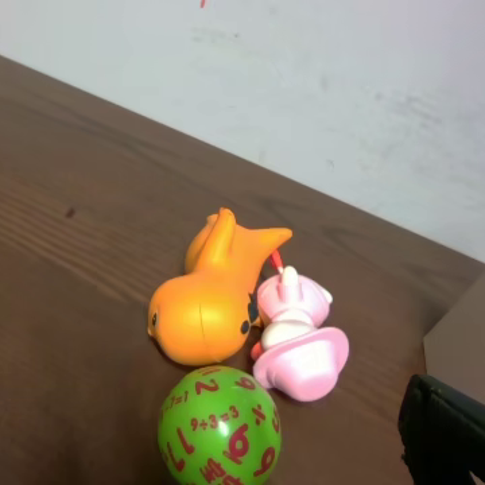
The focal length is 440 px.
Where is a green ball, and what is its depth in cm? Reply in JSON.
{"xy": [220, 437], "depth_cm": 21.1}
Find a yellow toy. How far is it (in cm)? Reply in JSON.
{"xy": [202, 317], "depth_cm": 27.5}
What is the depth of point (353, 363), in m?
0.361
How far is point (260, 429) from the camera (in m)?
0.216
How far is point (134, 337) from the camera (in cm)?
31.6
